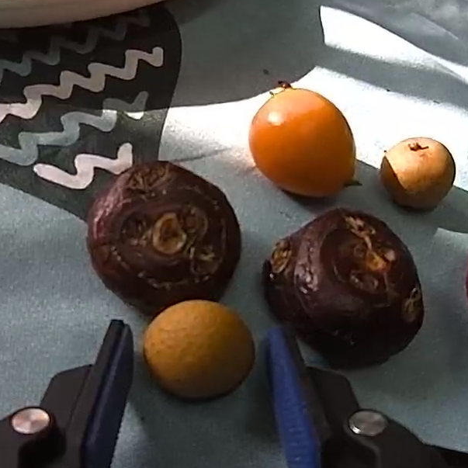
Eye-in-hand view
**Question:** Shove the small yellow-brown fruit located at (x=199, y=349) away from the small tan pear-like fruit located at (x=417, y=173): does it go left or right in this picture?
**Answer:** left

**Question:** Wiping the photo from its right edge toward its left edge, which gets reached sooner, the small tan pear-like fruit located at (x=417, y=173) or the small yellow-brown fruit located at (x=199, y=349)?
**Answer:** the small tan pear-like fruit

